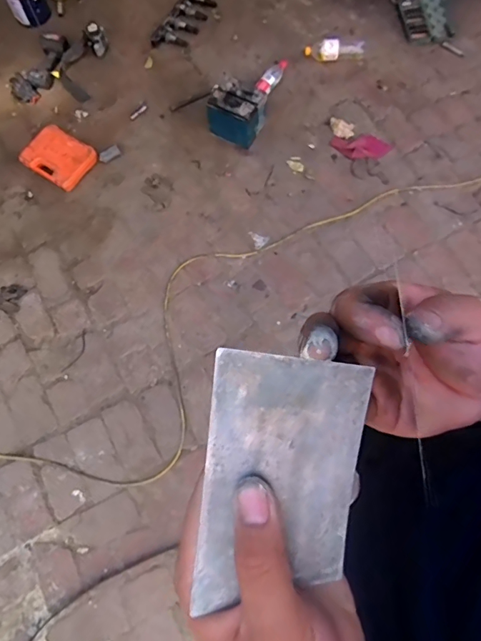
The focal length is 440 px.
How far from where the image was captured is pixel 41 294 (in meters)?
1.517

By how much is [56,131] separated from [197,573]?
1.755 meters

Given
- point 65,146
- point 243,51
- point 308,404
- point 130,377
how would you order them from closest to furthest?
1. point 308,404
2. point 130,377
3. point 65,146
4. point 243,51

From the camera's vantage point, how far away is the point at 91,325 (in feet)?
4.906

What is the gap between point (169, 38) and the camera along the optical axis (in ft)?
5.769

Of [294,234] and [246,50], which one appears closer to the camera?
[294,234]

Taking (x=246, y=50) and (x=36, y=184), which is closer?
(x=36, y=184)

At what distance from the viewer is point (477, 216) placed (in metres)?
1.605

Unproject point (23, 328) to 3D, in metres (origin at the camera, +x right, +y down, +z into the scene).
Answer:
(-0.734, 0.025, 1.484)

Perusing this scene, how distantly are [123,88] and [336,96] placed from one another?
0.853 meters

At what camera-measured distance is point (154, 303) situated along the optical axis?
151.5 centimetres

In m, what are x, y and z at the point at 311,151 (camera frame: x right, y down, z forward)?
(0.273, -0.649, 1.658)

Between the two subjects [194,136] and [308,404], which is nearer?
[308,404]

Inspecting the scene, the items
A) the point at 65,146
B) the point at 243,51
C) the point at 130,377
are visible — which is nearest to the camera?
the point at 130,377

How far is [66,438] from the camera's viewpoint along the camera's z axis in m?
1.405

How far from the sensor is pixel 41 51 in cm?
171.5

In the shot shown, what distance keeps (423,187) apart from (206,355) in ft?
3.329

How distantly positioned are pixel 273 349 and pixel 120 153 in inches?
36.53

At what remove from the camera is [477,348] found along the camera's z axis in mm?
260

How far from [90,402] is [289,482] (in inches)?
52.14

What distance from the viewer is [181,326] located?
149.9cm

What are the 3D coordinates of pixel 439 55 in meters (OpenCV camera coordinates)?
(0.809, -1.076, 1.742)

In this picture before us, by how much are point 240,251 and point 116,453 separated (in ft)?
2.564
